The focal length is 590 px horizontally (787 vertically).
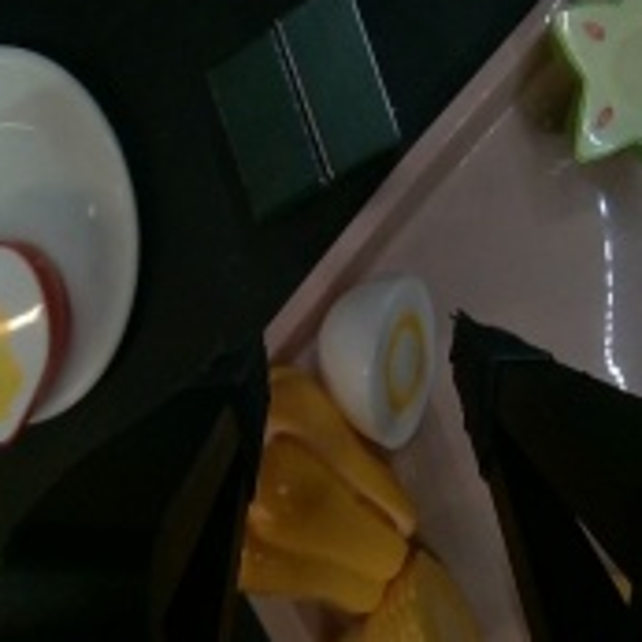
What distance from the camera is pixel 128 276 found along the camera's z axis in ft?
0.70

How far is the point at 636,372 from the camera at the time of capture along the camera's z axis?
20.2cm

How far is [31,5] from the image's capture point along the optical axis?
0.722ft

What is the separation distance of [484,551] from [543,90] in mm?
126

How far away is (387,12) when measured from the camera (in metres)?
0.20

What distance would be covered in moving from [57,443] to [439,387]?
0.482 ft

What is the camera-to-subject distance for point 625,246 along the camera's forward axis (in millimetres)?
201

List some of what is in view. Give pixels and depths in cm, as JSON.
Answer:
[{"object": "pink plate", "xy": [543, 202], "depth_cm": 20.3}]

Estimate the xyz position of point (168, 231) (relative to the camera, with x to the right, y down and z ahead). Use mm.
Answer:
(-55, -24, 211)

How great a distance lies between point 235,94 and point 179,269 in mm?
63

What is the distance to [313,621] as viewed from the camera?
21.5cm

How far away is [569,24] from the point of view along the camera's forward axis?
6.82 inches

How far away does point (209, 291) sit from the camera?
0.689 feet

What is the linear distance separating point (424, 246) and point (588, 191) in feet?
0.19

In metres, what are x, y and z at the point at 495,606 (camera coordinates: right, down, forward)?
(0.064, 0.078, 0.215)
